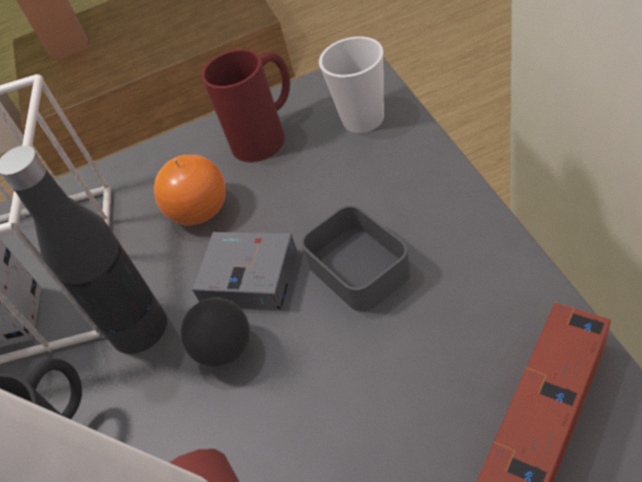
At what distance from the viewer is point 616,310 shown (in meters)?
1.014

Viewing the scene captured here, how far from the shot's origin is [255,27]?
84.67 inches

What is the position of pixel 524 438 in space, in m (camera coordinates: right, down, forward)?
(0.143, 0.139, 0.494)

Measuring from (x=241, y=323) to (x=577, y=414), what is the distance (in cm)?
27.5

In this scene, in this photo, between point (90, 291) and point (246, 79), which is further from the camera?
point (246, 79)

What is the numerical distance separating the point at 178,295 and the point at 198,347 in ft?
0.384

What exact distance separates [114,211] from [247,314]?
0.238 meters

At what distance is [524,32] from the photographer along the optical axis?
936 millimetres

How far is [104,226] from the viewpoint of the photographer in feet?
1.860

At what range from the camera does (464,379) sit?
57.2 centimetres

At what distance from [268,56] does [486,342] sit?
1.274 ft

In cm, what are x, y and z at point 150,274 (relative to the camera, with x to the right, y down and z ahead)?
(-17.8, 3.6, 71.4)

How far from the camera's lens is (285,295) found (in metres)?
0.661

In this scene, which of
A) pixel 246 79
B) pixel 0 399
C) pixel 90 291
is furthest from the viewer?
pixel 246 79

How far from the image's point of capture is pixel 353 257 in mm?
671

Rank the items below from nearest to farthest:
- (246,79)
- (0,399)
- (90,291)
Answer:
(0,399) < (90,291) < (246,79)

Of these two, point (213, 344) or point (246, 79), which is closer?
point (213, 344)

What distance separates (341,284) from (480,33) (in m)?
1.850

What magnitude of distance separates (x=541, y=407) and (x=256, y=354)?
24.8 cm

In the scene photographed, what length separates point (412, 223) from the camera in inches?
27.08

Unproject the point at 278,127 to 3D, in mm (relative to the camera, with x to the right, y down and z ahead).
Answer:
(-49, -129, 784)

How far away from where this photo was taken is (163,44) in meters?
2.200
